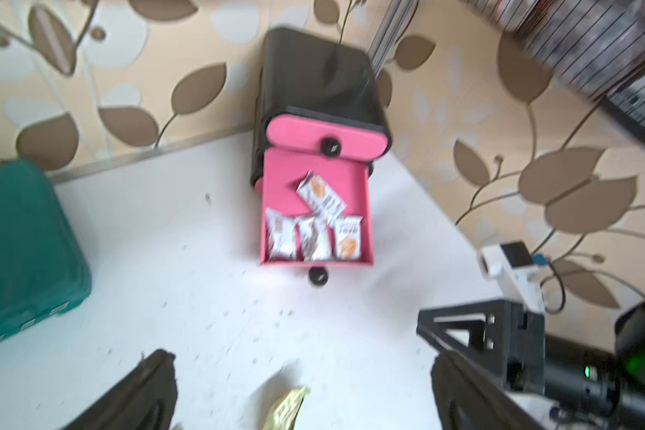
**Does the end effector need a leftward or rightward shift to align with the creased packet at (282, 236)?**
left

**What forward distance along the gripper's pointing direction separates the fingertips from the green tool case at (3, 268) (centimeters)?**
16.5 cm

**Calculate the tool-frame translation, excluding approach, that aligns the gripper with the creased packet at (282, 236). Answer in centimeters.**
3.5 cm to the left, then 12.0 cm down

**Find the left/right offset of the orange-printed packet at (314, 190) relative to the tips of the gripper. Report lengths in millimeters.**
12 mm to the right

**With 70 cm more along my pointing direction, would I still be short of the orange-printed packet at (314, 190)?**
no

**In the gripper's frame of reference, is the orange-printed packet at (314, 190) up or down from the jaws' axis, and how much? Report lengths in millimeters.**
80 mm down

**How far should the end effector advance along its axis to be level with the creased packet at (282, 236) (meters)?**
0.267 m

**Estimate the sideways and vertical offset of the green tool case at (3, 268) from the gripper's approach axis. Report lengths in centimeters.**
31.7 cm to the left, then 9.2 cm down

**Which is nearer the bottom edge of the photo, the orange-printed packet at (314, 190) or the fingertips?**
the fingertips

